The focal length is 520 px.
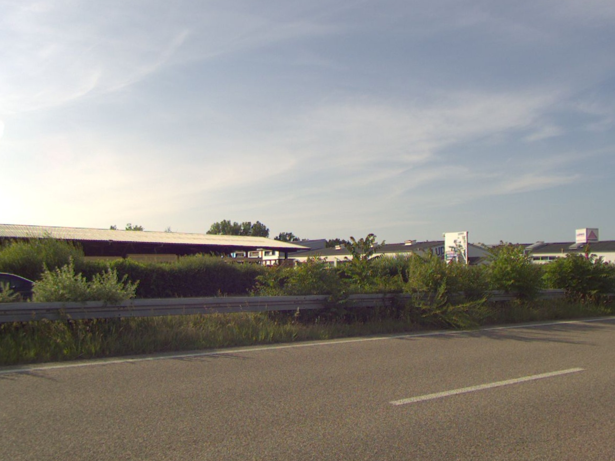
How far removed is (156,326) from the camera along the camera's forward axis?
342 inches

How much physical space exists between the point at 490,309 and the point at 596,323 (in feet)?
8.06

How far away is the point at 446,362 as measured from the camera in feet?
26.0

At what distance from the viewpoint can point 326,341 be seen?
31.5 feet

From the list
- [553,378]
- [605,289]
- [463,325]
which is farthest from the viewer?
[605,289]

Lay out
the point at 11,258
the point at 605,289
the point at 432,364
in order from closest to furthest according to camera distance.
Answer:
the point at 432,364
the point at 605,289
the point at 11,258

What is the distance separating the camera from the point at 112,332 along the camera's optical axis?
8421mm

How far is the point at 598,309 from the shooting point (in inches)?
698

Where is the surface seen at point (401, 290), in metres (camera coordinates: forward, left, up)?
(13.65, -2.39, -1.50)

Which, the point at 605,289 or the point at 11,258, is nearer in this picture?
the point at 605,289

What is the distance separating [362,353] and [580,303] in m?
11.8

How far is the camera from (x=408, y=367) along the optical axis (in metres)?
7.53

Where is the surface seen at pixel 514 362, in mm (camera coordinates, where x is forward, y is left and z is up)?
(8140, -3112, -1927)

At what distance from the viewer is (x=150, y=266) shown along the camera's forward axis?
31169 millimetres

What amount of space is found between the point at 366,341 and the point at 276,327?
6.00ft

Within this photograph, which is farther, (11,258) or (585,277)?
(11,258)

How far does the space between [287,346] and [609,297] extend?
14553 mm

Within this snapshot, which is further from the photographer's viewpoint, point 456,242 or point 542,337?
point 456,242

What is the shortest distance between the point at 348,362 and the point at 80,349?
4.11 m

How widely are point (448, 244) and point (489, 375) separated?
63184 millimetres

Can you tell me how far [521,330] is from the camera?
1212cm

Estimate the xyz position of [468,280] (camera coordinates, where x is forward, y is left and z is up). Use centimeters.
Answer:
(1546, -458, -140)

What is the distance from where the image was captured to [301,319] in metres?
11.6
